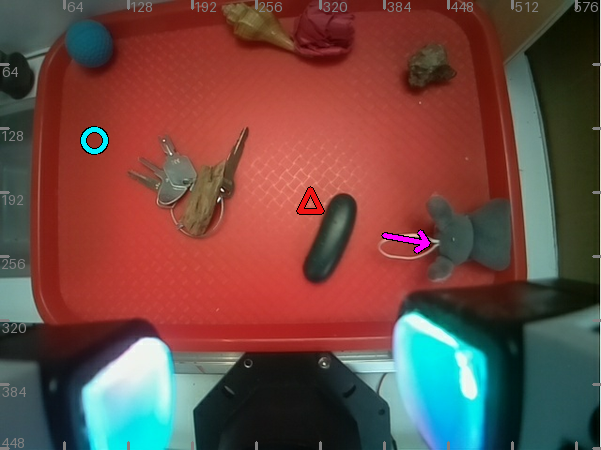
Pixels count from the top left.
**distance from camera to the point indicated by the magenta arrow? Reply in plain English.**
The point indicated by the magenta arrow appears at a camera distance of 244 mm.

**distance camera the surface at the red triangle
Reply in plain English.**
The scene depth at the surface at the red triangle is 253 mm.

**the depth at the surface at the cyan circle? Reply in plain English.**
From the lens, the surface at the cyan circle is about 270 mm away.

